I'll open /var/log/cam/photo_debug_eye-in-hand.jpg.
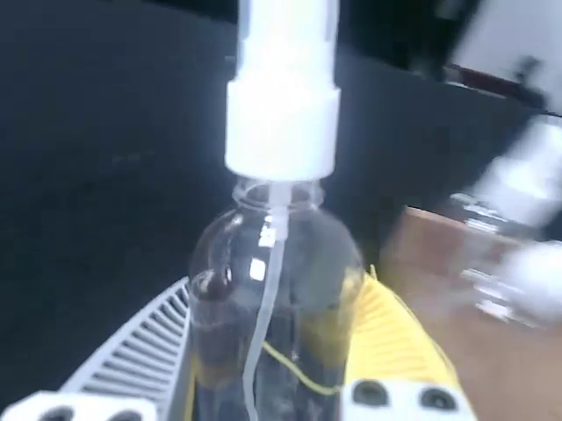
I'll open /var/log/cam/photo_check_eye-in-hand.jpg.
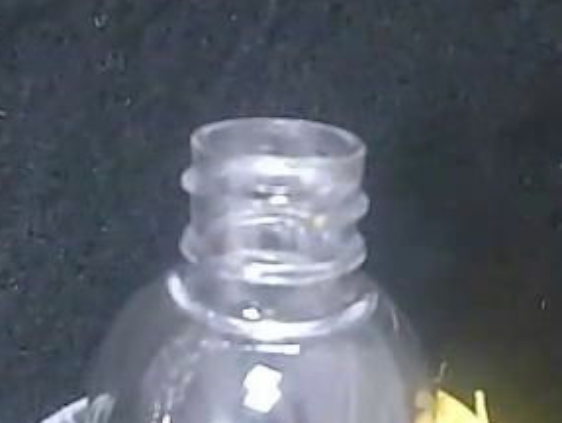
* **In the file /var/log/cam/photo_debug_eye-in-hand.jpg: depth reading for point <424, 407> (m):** 0.074
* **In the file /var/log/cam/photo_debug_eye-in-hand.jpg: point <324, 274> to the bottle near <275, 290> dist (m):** 0.012
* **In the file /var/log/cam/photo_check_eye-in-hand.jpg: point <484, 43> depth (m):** 0.175
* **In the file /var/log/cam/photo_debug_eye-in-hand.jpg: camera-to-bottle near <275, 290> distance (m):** 0.088
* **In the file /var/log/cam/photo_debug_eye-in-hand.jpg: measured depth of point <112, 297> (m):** 0.240
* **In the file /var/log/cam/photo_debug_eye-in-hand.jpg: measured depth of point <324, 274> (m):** 0.091
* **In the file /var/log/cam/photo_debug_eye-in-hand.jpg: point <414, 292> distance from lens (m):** 0.257
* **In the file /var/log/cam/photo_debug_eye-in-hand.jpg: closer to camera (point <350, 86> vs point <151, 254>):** point <151, 254>
